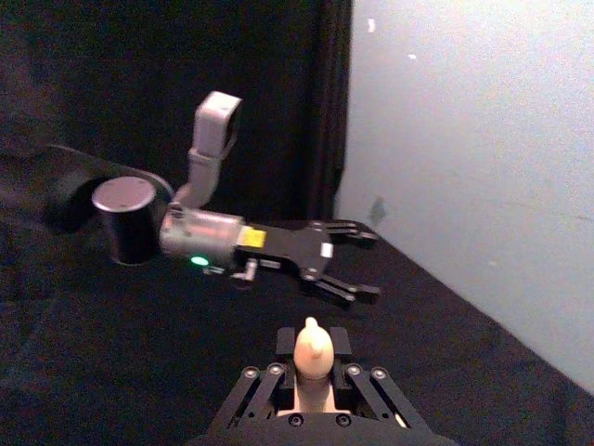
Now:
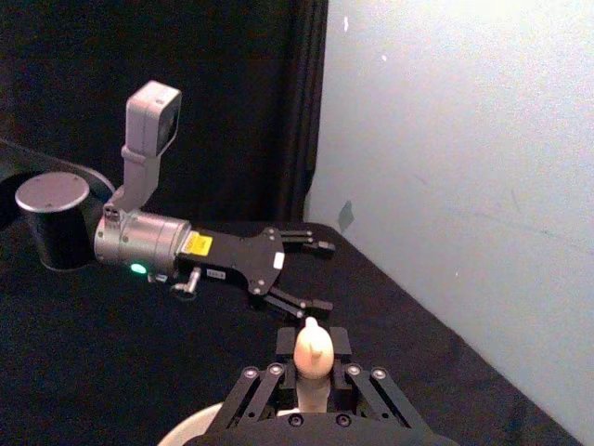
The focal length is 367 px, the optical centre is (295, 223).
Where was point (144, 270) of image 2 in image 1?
[206, 262]
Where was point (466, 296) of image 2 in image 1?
[502, 284]
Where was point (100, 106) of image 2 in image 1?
[141, 115]
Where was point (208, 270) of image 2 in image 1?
[262, 261]
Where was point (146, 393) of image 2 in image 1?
[208, 374]
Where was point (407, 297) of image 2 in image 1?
[443, 287]
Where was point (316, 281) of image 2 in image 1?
[352, 273]
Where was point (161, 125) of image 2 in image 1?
[224, 130]
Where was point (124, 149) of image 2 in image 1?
[191, 151]
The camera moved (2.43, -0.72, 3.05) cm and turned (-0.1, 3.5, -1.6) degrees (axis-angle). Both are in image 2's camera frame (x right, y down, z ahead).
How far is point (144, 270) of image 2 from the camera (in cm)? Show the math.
Match in image 1: (206, 262)
Lens distortion: small
Corrected for the turn = (206, 262) rotated by (0.1, -3.5, 1.6) degrees = (181, 259)
Shift in x = 181 − 144 = 37 px
Pixels from centre = 181 − 295 = -114 px
Depth = (focal length × move right − pixels from centre × move ahead) / shift = (367 × 2.43 − (-114) × 3.05) / 37 = (891.81 − (-347.7)) / 37 = 1239.51 / 37 = 33.5 cm
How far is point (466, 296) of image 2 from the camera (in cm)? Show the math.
Match in image 1: (502, 284)
Lens distortion: small
Corrected for the turn = (502, 284) rotated by (0.1, -3.5, 1.6) degrees = (472, 287)
Shift in y = 287 − 296 = -9 px, too small to triangulate
Estimated depth ≈ 49.5 cm
